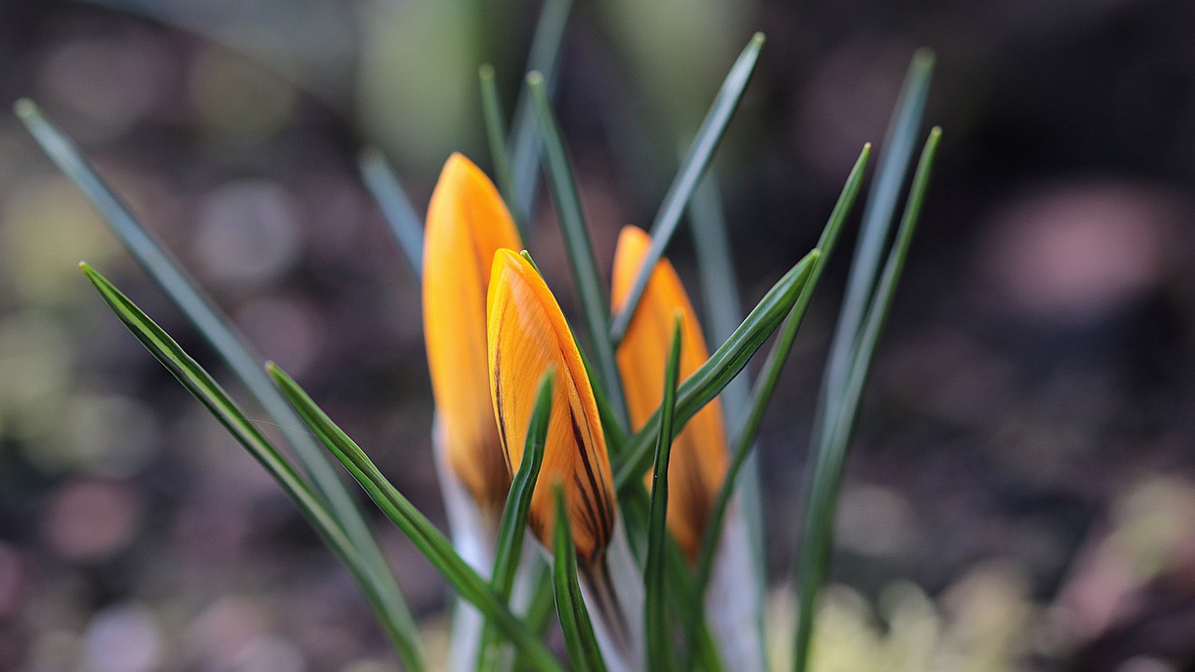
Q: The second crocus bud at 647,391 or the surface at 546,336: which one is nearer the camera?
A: surface at 546,336
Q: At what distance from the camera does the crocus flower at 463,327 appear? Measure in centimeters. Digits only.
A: 11.0
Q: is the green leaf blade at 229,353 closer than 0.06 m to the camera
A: no
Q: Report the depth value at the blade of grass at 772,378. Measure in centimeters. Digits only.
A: 10.4
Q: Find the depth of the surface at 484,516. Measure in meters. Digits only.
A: 0.121
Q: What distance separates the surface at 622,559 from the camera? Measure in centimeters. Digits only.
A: 10.7
